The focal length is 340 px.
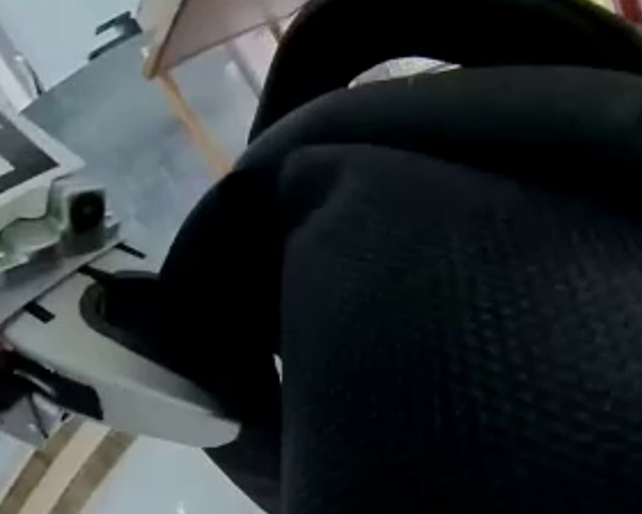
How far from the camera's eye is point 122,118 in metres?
1.716

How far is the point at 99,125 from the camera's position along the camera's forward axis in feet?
6.327

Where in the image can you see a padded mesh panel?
(556, 416)

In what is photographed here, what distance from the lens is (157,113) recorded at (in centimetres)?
152.5

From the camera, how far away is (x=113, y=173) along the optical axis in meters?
2.184

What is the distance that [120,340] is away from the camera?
11.6 centimetres
